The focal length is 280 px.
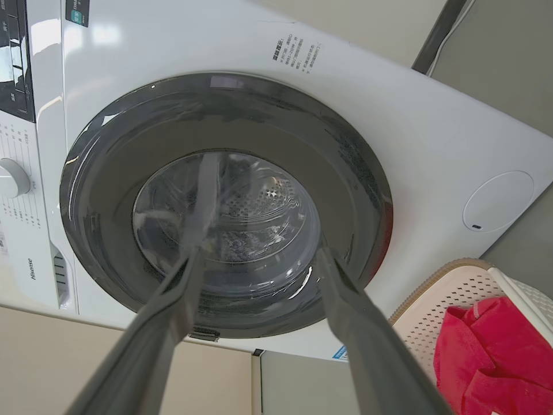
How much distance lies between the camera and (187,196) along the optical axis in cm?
43.1

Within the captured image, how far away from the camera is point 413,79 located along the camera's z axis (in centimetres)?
32.5

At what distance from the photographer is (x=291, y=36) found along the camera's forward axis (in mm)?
295

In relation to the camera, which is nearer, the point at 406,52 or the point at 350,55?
the point at 350,55

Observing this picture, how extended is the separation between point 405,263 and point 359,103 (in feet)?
0.959

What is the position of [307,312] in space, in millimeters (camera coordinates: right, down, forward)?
(58, 193, 523)

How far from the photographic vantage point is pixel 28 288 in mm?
475

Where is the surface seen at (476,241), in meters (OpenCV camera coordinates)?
(0.319, 0.055, 0.469)

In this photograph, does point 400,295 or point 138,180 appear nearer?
point 138,180

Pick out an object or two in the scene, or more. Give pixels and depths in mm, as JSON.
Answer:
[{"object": "red cloth", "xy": [500, 357], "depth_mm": 393}, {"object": "basket", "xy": [465, 289], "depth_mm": 436}, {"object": "dial", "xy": [9, 178], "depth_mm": 345}]

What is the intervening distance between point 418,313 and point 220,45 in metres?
0.484

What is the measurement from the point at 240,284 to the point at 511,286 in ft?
1.306

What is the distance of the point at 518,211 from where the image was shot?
1.436 ft

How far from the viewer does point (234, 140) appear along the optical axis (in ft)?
1.066

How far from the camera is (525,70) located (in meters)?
0.485

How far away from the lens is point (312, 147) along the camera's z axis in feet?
1.084

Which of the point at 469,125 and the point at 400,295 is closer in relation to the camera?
the point at 469,125

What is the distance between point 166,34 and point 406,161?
32.3 centimetres
